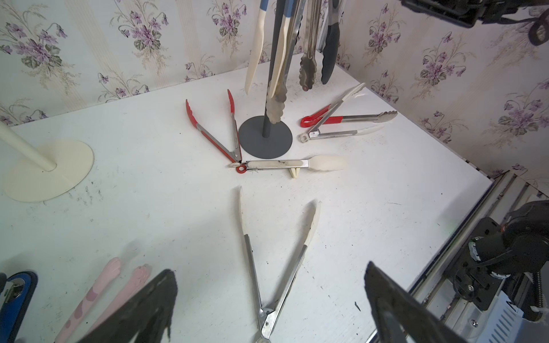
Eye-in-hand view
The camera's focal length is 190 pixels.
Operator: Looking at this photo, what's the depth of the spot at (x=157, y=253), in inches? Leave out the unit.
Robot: 12.7
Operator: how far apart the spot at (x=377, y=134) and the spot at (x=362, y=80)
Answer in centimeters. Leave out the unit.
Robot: 34.2
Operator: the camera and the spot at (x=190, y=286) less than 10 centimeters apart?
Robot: no
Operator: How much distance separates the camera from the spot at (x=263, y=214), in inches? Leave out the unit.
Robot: 15.0
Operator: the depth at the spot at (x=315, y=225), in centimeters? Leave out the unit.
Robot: 36.1
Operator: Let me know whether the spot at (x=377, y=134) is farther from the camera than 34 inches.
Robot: no
